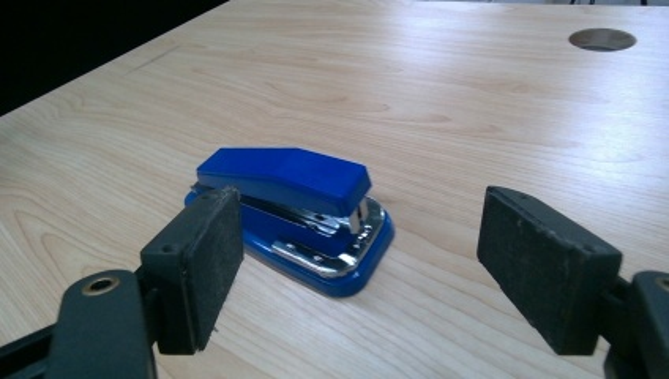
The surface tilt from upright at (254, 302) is 90°.
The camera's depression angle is 44°.
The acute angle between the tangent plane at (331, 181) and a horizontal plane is 5°.
